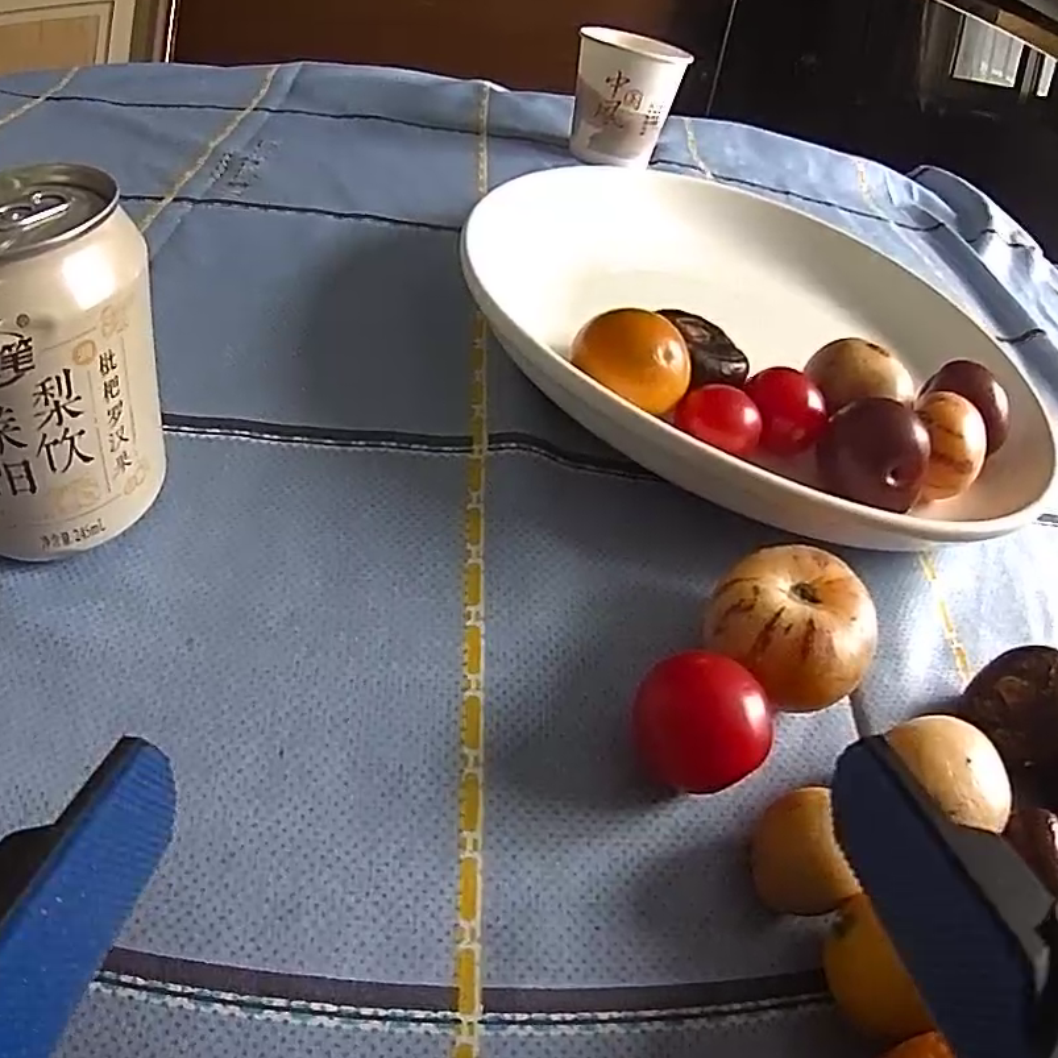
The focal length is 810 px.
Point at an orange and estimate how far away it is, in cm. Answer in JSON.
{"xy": [633, 352], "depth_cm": 23.5}
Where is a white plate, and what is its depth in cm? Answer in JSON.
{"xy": [575, 245], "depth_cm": 34.3}
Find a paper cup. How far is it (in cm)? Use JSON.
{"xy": [626, 73], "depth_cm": 43.0}
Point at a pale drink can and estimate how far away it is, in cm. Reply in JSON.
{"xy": [25, 316], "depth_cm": 14.4}
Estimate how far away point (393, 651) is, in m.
0.20
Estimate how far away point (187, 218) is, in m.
0.34
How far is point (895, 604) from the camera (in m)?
0.24
